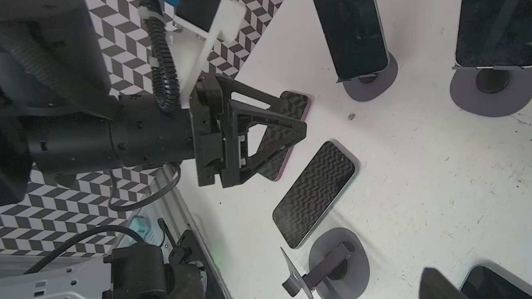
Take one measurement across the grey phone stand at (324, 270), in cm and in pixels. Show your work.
True size ~ 10.6 cm
Edge pixels: (287, 291), (363, 249)
Size in the image = sqrt((363 - 287)**2 + (291 - 249)**2) = 87 px
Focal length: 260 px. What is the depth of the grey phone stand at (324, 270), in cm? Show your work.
Depth = focal length * true size / size in the image = 260 * 10.6 / 87 = 31.7 cm
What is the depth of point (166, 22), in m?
0.197
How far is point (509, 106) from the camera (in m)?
0.294
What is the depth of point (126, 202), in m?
0.658
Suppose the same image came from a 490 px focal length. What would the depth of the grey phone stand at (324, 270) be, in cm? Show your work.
Depth = focal length * true size / size in the image = 490 * 10.6 / 87 = 59.7 cm
